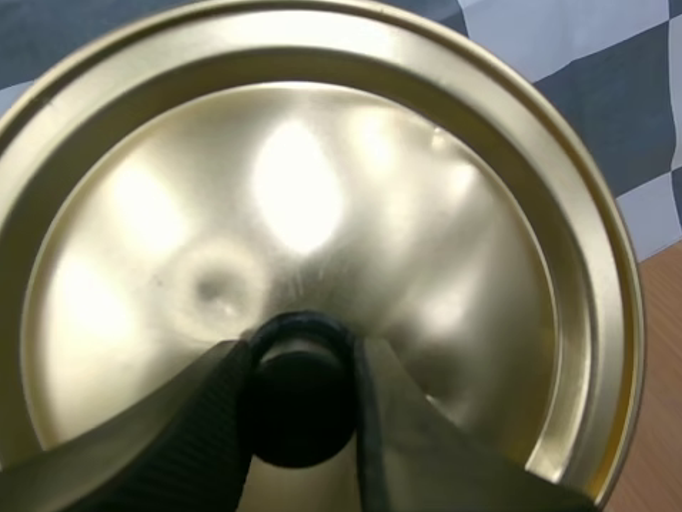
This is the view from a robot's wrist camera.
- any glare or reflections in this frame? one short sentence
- Yes, there are several bright, blown-out reflections on the shiny metal surface.
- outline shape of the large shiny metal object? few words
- round, with a raised rim
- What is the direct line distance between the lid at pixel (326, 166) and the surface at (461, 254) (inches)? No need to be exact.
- 2 inches
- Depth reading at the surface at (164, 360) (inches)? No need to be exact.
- 6 inches
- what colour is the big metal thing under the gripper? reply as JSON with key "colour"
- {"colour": "gold"}
